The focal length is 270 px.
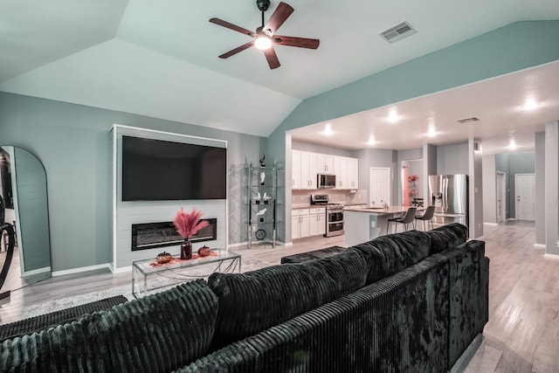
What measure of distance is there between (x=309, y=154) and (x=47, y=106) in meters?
5.24

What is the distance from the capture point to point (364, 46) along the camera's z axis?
140 inches

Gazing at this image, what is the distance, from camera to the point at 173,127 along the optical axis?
5.24m

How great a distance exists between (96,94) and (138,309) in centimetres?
455

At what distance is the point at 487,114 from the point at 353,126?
2316 mm

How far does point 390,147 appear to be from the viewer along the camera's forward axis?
27.7 feet

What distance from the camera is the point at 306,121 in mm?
5641

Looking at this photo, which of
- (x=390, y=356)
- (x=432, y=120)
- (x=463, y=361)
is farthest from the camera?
(x=432, y=120)

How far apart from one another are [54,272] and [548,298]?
6509 mm

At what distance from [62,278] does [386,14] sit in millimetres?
5413

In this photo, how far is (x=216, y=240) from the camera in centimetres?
531

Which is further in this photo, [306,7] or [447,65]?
[447,65]

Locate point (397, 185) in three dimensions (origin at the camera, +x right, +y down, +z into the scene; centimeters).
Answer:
(391, -3, 894)

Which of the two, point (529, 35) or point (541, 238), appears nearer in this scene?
point (529, 35)

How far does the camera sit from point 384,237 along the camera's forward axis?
1738 mm

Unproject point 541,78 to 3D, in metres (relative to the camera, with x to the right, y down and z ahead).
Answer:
(3.12, -1.29, 3.23)

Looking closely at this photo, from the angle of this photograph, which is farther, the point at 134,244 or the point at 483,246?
the point at 134,244

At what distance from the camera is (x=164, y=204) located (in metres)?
4.76

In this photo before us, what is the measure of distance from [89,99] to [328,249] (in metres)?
4.26

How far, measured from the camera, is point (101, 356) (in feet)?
2.08

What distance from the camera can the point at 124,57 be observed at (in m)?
3.76

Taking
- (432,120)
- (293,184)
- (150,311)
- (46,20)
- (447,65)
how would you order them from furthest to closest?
1. (293,184)
2. (432,120)
3. (447,65)
4. (46,20)
5. (150,311)

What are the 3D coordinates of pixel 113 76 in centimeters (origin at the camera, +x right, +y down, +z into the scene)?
(-245, -162, 399)
